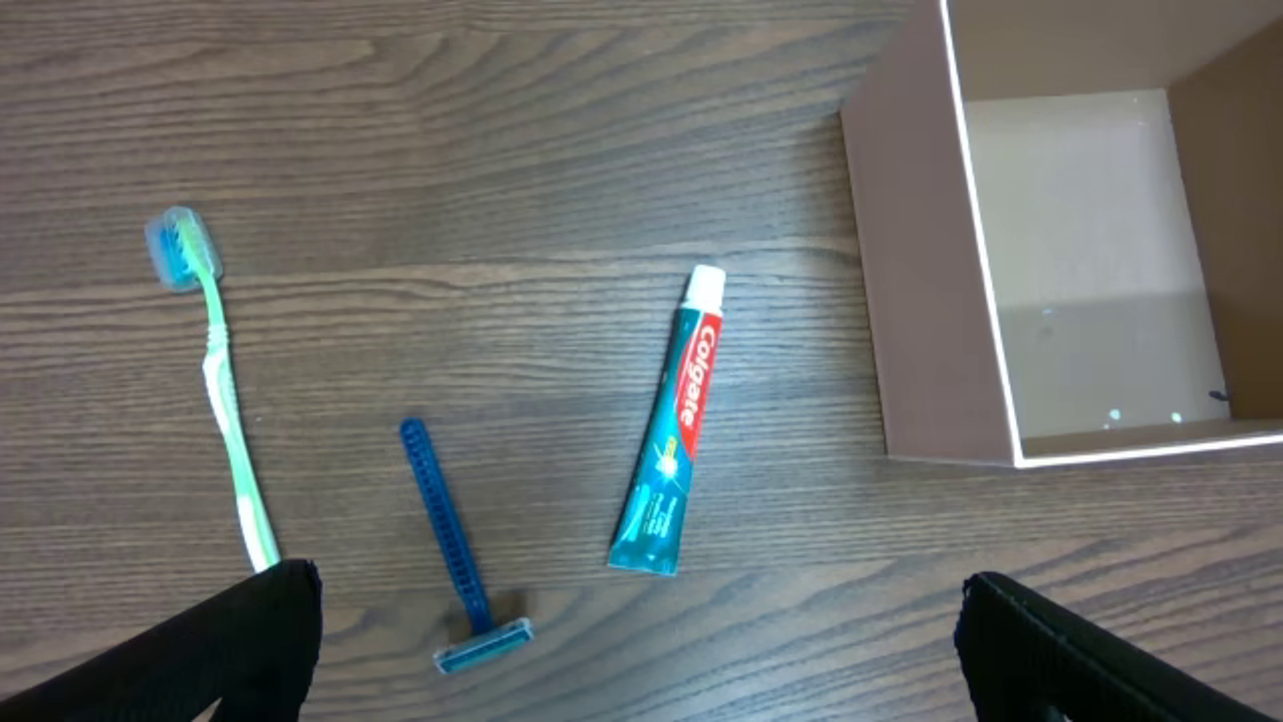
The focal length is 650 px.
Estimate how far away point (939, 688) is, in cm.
31.0
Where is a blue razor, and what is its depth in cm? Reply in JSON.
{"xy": [454, 552], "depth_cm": 29.7}
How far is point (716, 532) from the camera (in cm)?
31.3
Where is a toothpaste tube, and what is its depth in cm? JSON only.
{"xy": [674, 452], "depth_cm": 30.1}
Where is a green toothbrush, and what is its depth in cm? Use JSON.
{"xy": [217, 392], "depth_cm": 30.1}
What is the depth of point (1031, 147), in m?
0.345
